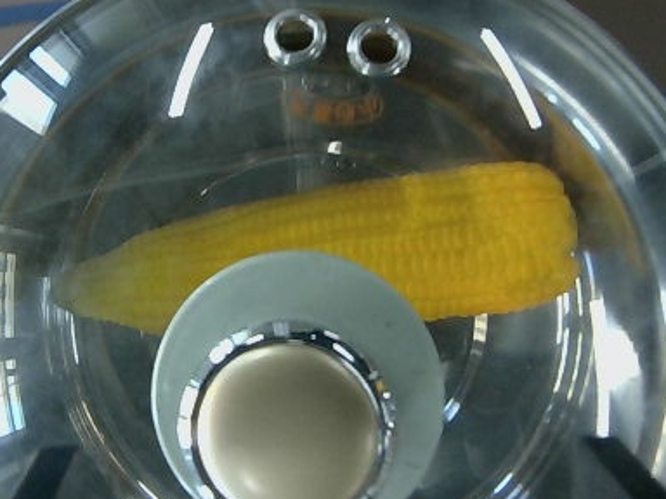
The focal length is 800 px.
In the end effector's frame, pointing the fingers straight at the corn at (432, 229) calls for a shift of 0.04 meters right and 0.03 meters up.
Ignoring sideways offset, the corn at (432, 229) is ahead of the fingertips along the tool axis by 0.10 meters.
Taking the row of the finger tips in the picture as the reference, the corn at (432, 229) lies above it.
